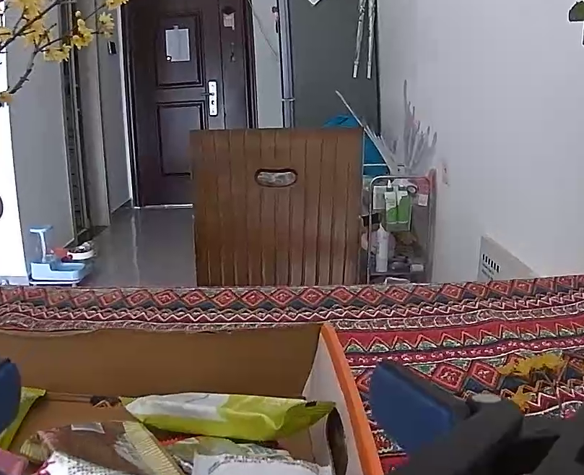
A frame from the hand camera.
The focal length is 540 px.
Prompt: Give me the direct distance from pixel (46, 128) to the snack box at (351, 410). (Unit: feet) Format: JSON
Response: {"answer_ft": 10}

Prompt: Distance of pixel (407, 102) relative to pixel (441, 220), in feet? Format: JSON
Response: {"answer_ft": 2}

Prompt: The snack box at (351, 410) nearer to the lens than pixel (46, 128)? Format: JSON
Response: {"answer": true}

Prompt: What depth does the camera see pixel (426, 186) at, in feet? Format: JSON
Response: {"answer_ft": 7}

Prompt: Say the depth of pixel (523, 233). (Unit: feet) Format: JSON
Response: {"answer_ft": 4}

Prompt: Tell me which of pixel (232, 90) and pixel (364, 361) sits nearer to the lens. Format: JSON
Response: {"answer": "pixel (364, 361)"}

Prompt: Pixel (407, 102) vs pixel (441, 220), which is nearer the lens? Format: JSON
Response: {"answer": "pixel (441, 220)"}

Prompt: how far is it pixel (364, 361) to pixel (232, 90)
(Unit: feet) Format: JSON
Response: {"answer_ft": 15}

